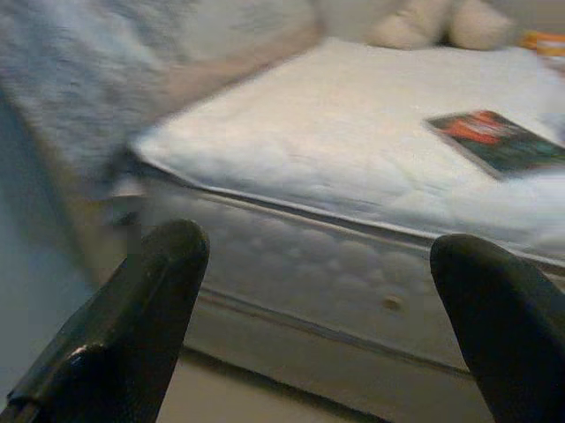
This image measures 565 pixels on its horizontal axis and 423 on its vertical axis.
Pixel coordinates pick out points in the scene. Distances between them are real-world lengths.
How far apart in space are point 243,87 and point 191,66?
0.14m

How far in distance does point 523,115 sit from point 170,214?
0.71 metres

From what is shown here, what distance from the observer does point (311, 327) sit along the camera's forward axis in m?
0.69

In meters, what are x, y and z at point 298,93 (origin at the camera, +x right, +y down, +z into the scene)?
(0.030, -0.282, 0.845)

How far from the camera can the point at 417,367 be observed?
0.63 metres

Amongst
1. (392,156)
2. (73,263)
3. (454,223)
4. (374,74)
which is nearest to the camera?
(454,223)

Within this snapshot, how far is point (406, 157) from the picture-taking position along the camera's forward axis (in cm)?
56.5

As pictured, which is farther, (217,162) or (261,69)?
(261,69)

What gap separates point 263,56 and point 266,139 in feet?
1.82

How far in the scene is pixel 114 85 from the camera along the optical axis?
60.4 cm

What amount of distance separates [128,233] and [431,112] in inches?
26.23

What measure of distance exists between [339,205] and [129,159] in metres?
0.39

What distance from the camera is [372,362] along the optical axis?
26.43 inches

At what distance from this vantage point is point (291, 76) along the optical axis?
3.221ft

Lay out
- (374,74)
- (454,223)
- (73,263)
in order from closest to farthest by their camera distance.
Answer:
(454,223), (73,263), (374,74)

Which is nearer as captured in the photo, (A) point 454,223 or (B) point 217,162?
(A) point 454,223

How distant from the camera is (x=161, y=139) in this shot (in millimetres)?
648

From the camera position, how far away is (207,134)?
2.151 ft

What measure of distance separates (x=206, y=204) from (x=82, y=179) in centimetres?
20.2

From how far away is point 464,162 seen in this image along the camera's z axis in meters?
0.54

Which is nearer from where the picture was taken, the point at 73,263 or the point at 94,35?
the point at 94,35

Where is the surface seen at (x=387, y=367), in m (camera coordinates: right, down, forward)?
(0.187, 0.281, 0.662)

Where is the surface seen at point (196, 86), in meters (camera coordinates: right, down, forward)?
(-0.200, -0.284, 0.801)
